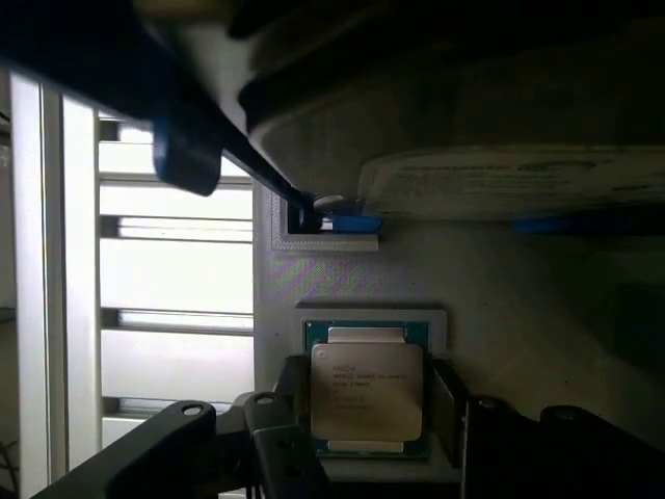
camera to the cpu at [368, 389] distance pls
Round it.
Somewhere near 15 cm.

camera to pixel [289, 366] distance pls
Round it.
Somewhere near 14 cm.

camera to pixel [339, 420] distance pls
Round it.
Somewhere near 15 cm.

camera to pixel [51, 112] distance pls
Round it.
Somewhere near 17 cm.

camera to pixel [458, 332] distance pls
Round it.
Somewhere near 16 cm.

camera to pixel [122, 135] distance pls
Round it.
Somewhere near 17 cm.

